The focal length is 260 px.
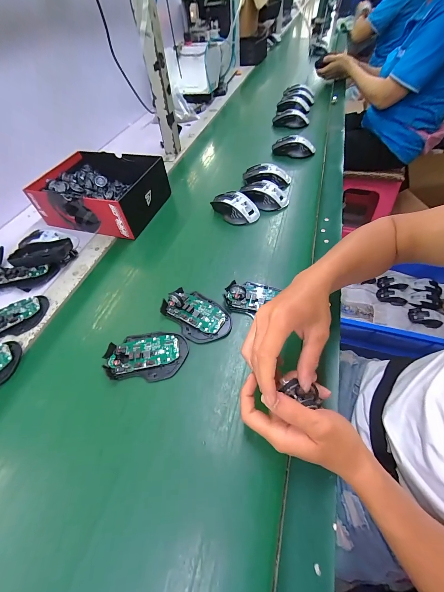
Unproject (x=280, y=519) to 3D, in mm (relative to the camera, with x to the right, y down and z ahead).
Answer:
(59, 227, 263)

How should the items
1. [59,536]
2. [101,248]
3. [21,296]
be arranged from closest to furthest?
[59,536] < [21,296] < [101,248]

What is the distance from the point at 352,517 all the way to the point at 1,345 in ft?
1.906

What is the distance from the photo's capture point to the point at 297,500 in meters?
0.270

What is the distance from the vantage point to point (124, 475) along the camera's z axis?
11.77 inches

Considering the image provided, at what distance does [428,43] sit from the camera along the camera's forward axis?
0.806 metres

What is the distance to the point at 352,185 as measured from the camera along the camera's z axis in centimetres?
113.3

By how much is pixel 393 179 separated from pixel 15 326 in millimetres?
1377

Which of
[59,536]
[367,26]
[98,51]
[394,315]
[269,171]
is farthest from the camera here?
[367,26]

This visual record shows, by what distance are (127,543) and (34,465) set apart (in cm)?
14.9

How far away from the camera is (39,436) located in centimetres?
33.6

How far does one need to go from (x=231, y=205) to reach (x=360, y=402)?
440mm

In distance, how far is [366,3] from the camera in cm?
168.3

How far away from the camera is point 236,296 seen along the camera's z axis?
0.409 metres

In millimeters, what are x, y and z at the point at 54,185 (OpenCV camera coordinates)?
(-373, -247, 579)

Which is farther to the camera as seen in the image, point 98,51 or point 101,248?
point 98,51

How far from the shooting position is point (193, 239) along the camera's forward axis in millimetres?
554

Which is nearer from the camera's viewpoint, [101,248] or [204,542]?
[204,542]

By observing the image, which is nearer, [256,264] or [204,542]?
[204,542]

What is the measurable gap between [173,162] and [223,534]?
0.808 metres

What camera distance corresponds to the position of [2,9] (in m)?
0.632

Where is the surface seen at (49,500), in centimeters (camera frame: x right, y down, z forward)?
(-19.2, 22.7, 28.8)

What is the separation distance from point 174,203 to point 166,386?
43.3 cm
